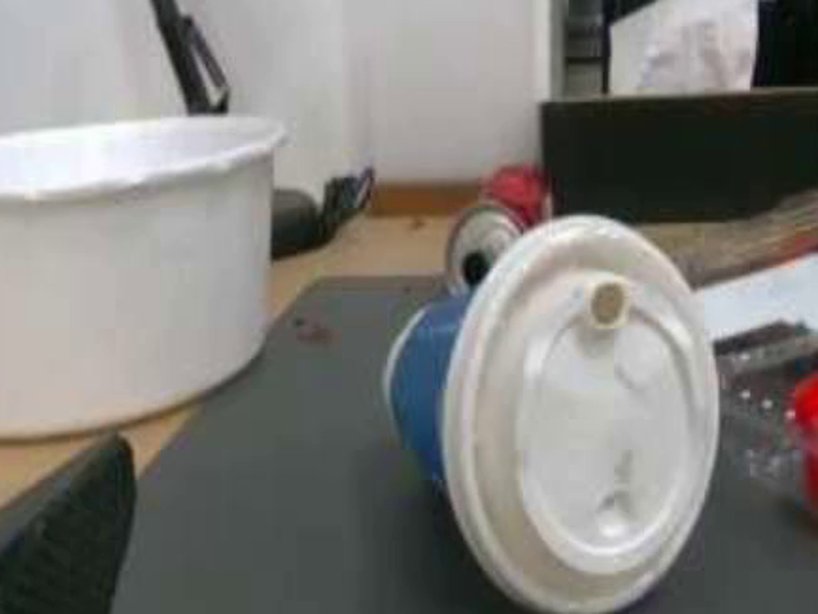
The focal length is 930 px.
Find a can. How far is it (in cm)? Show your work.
Pixel: (548, 393)
Edge pixels: (447, 501), (708, 336)
Span in the image = sqrt((708 - 447)^2 + (501 - 336)^2) = 309 px
Actual span ≈ 8.7 cm
Depth = focal length * actual span / span in the image = 930 * 8.7 / 309 = 26.2 cm
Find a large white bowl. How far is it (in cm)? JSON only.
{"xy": [65, 280], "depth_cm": 39.5}
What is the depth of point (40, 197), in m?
0.377
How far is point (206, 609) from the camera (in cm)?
29.4
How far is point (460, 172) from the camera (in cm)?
82.7
